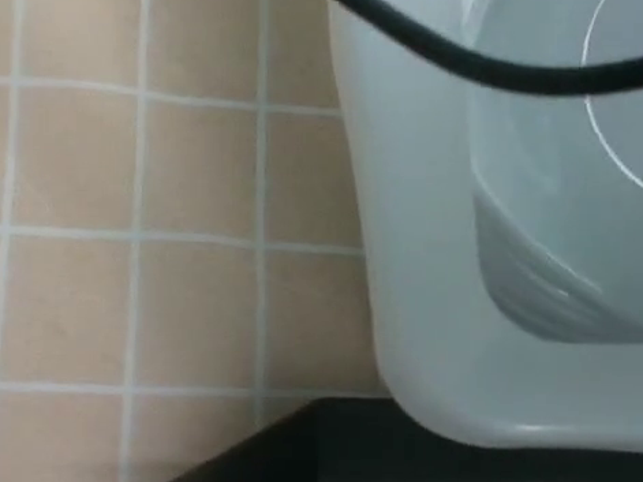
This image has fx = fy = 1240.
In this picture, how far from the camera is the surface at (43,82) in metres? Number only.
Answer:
0.397
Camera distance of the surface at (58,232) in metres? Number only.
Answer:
0.384
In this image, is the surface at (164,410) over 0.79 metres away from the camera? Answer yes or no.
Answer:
no
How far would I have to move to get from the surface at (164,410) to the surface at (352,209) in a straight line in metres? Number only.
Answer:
0.088
